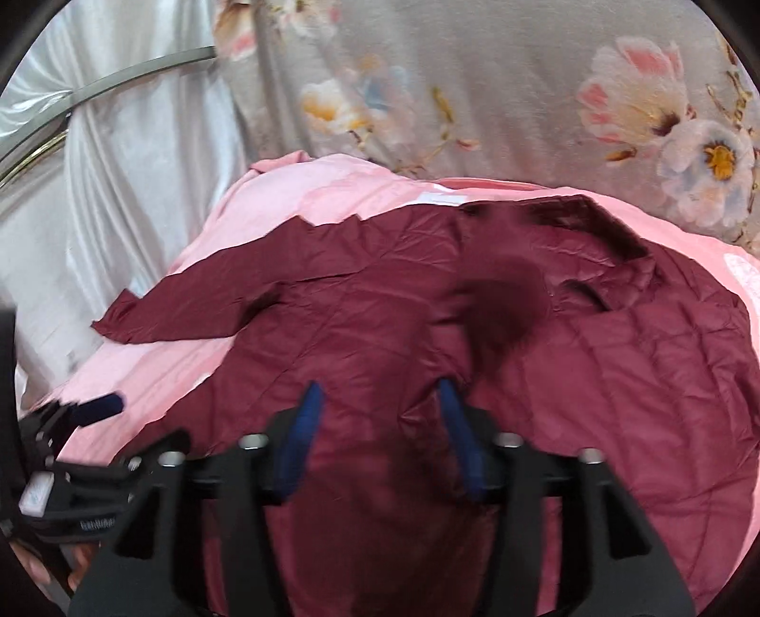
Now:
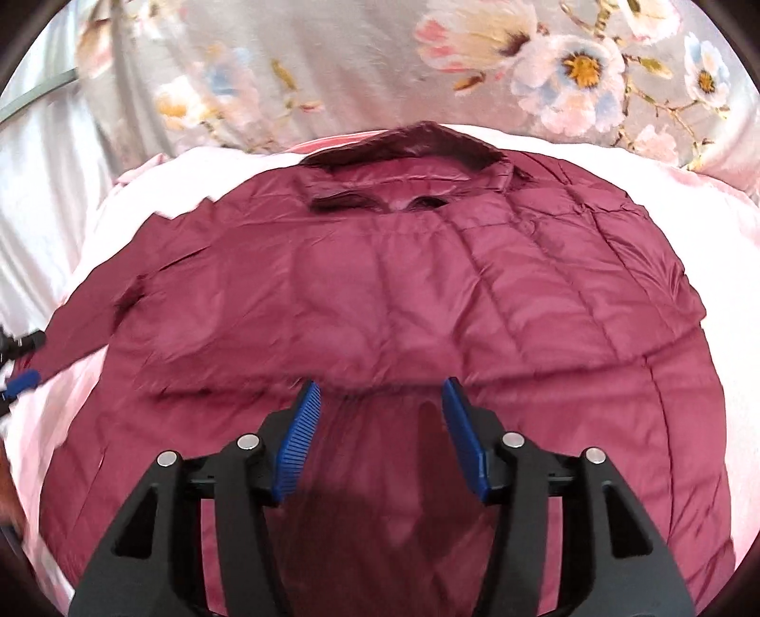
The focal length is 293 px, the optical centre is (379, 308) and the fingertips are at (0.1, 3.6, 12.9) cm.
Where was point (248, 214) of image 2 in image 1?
[400, 248]
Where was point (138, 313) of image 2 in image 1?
[274, 321]
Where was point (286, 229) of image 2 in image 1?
[441, 277]
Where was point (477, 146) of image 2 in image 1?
[627, 235]
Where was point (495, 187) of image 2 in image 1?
[638, 284]
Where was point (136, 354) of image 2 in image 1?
[268, 363]
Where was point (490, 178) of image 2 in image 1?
[634, 273]
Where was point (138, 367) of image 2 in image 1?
[271, 378]
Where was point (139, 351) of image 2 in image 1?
[272, 362]
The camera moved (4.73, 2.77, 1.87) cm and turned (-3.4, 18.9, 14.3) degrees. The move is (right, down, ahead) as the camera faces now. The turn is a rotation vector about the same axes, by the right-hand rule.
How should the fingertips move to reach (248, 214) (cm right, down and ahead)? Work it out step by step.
Same point in image 1: (400, 248)
Lens distortion: too large to triangulate
Depth by eye ≈ 29.8 cm
Right of the camera ≈ -15.0 cm
Down from the camera ≈ -10.7 cm
Offset = (right, down, depth) - fingertips = (-15.0, -10.7, 29.8) - (0.1, 3.6, 12.9) = (-15.1, -14.3, 16.9) cm
Between the fingers? no
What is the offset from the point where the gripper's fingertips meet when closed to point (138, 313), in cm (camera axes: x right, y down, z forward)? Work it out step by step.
Same point in image 1: (274, 321)
Lens distortion: large, but it has little effect on this depth
With the camera's turn undone = (274, 321) rotated by (3.4, -18.9, -14.3) degrees = (153, 349)
Parallax in y = 349 - 313 = 36 px
Pixels from centre = 349 - 308 = 41 px
Depth = (focal length * move down - pixels from centre * move ahead) / parallax = (293 * 2.77 - 41 * 1.87) / 36 = (811.61 - 76.67) / 36 = 734.94 / 36 = 20.4 cm
Right of the camera ≈ -22.5 cm
Down from the camera ≈ 0.5 cm
Offset = (right, down, depth) - fingertips = (-22.5, 0.5, 20.4) - (0.1, 3.6, 12.9) = (-22.6, -3.1, 7.5) cm
Between the fingers? no
